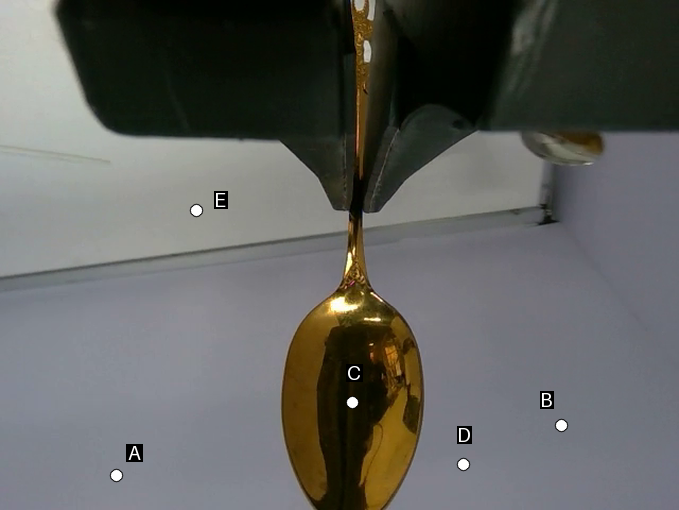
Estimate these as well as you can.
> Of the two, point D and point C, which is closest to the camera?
Point C
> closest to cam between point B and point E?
Point B
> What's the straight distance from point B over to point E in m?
0.444m
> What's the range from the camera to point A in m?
0.357m
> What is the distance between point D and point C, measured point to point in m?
0.278m
